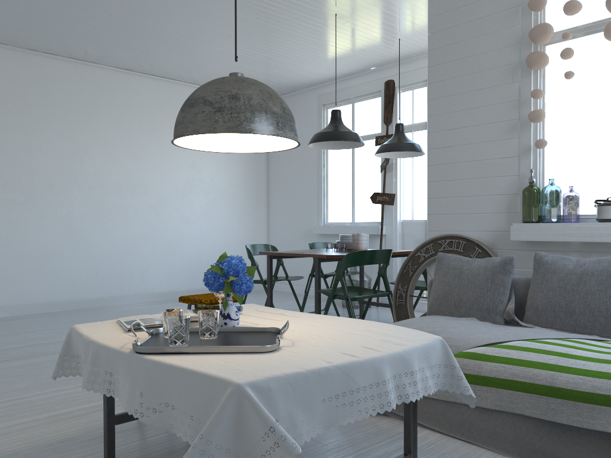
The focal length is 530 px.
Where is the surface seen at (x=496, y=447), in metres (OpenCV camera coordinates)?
(1.01, 1.10, 2.79)

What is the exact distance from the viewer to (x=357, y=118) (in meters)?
8.62

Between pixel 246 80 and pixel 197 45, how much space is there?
534 cm

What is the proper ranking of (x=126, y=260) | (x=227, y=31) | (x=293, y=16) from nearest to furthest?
(x=293, y=16), (x=227, y=31), (x=126, y=260)

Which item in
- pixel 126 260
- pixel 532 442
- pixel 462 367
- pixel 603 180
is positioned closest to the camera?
pixel 532 442

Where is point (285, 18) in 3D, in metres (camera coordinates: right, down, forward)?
(-0.24, -2.60, 6.25)

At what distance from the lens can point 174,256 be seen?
8.91 m

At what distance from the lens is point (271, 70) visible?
328 inches

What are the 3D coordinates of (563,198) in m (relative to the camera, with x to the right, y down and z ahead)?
(4.81, -0.75, 9.86)

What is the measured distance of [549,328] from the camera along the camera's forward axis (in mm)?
3423

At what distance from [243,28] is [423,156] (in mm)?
3074

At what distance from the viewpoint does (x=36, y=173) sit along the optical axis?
24.4ft

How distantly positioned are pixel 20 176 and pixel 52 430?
17.1 ft

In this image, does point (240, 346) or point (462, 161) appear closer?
point (240, 346)

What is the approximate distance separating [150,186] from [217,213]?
1.34 metres

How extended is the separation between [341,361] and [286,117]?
1093mm

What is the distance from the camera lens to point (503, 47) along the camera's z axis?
4266mm

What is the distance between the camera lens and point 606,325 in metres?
3.18

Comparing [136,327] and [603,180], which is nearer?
[136,327]

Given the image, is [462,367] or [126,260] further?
[126,260]

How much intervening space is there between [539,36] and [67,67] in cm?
649

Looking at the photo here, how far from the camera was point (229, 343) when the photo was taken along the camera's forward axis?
7.14ft

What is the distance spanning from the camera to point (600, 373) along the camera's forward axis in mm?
2545
